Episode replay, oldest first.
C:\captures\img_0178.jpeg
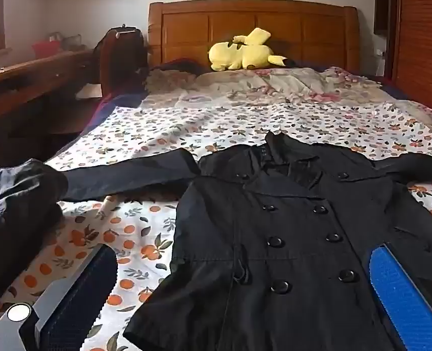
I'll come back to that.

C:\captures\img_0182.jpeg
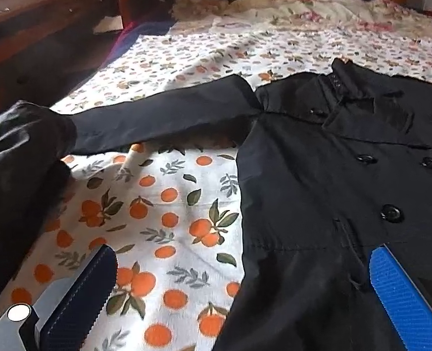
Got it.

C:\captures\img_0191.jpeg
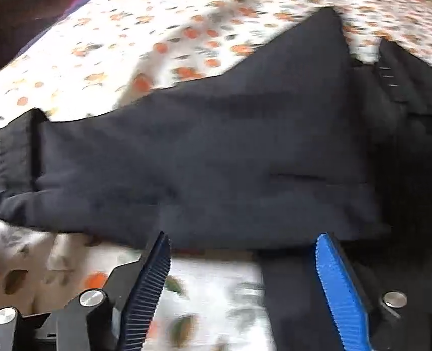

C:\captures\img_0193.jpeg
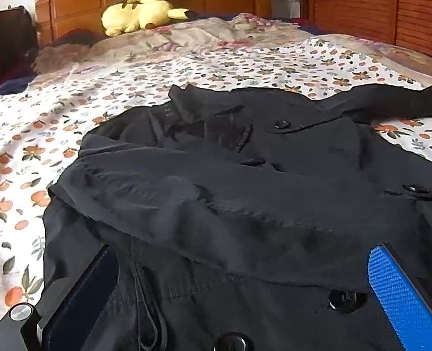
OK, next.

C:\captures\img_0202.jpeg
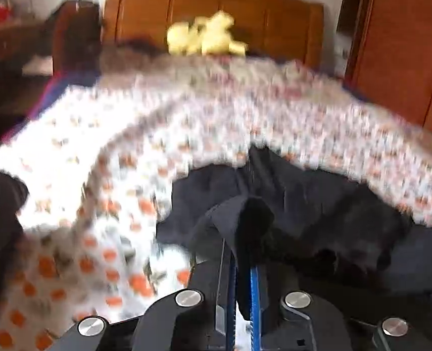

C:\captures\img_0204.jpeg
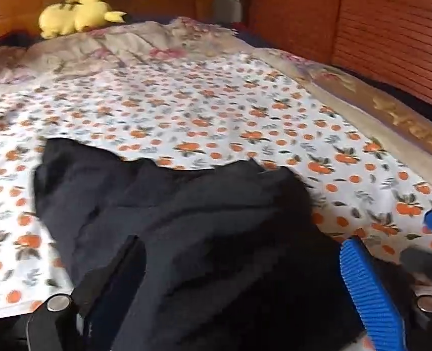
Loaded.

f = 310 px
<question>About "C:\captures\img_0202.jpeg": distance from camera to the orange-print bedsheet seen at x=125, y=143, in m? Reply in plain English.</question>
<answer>From the lens, the orange-print bedsheet seen at x=125, y=143 is about 0.720 m away.</answer>
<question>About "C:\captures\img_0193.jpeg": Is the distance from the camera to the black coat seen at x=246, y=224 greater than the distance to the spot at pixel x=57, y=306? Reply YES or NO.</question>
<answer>YES</answer>
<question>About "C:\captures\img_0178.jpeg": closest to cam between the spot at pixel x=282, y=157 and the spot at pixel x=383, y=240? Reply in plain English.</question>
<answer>Comparing the spot at pixel x=282, y=157 and the spot at pixel x=383, y=240, the smaller distance from the camera belongs to the spot at pixel x=383, y=240.</answer>
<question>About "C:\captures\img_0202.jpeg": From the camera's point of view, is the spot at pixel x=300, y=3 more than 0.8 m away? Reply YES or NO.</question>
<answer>YES</answer>
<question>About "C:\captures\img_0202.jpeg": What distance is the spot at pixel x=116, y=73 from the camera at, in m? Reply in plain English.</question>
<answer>The camera depth at the spot at pixel x=116, y=73 is 1.400 m.</answer>
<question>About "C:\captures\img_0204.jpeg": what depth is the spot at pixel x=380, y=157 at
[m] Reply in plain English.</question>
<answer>Measured from the camera, the spot at pixel x=380, y=157 is 0.538 m away.</answer>
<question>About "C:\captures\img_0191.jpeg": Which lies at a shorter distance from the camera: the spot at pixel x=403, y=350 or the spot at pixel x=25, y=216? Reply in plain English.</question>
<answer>From the camera's viewpoint, the closer of the spot at pixel x=403, y=350 and the spot at pixel x=25, y=216 is the spot at pixel x=403, y=350.</answer>
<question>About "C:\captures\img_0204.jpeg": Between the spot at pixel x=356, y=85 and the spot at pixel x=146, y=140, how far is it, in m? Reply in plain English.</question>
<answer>The Euclidean distance from the spot at pixel x=146, y=140 to the spot at pixel x=356, y=85 measures 0.588 m.</answer>
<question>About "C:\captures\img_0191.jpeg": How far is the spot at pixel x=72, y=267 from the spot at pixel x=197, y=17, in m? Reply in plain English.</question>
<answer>The direct distance between the spot at pixel x=72, y=267 and the spot at pixel x=197, y=17 works out to 0.419 m.</answer>
